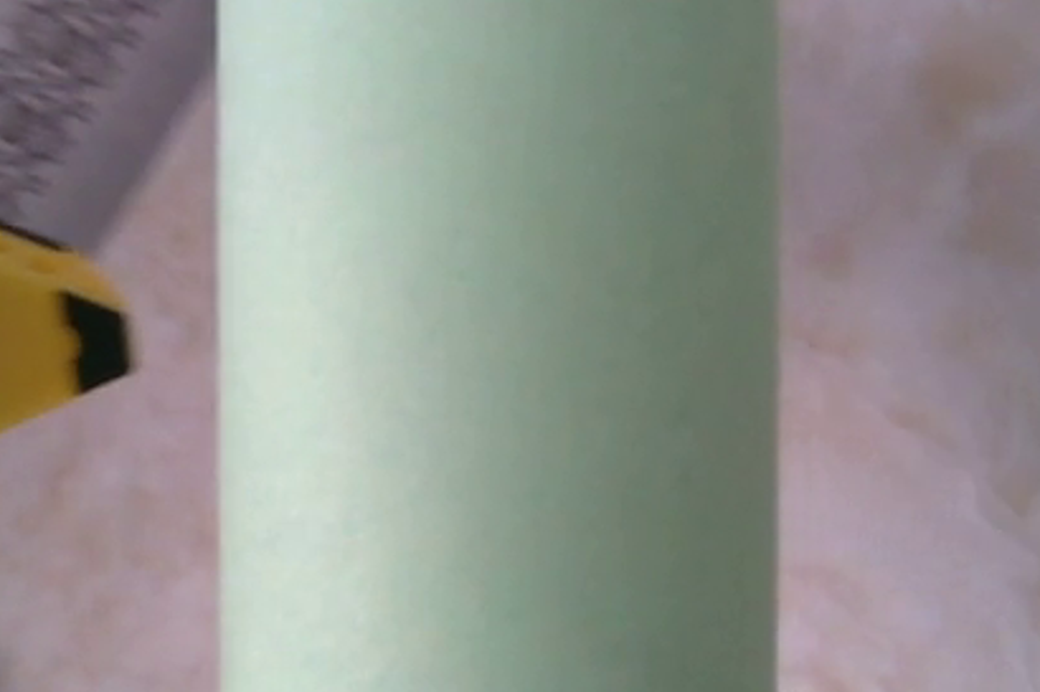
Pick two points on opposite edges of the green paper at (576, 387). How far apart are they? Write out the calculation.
Actual span ~ 3.3 cm
Opposite edges: (221, 387), (772, 387)
Span in the image = 772 - 221 = 551 px
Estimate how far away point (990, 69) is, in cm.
31.7
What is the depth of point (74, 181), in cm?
68.0
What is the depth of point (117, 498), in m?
0.53
